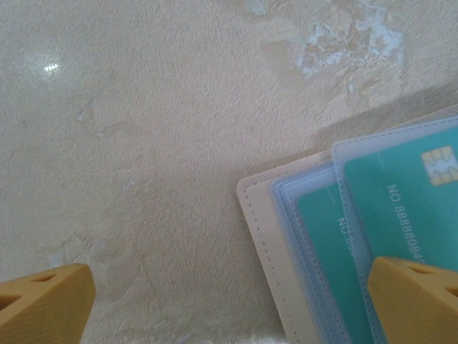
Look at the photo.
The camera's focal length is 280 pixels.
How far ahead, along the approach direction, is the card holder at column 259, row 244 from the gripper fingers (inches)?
Estimated 0.6 in.
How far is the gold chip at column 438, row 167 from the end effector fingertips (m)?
Approximately 0.074 m.
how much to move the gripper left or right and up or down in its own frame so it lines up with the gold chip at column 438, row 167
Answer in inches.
Move 2.5 in right and 1.4 in up.
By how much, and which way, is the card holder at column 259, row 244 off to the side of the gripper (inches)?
Something like 0.5 in right.
